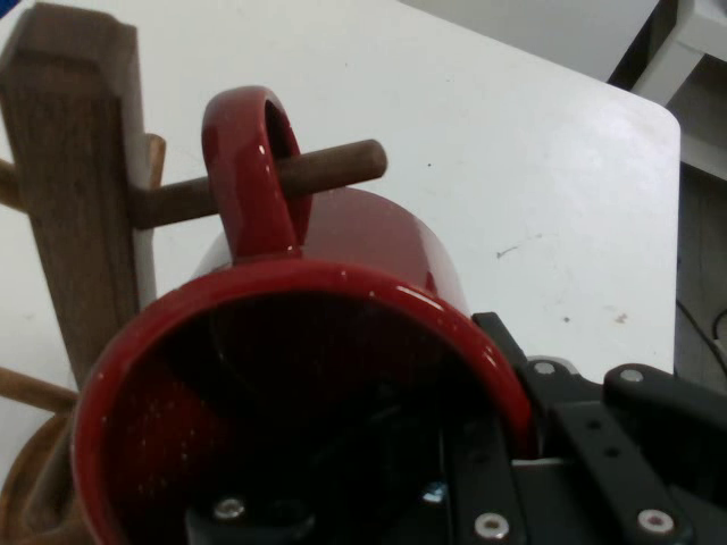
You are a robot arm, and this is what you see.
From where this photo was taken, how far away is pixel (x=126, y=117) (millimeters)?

144 millimeters.

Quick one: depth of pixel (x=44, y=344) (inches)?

16.2 inches.

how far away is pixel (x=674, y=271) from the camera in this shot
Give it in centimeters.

57.0 centimeters.

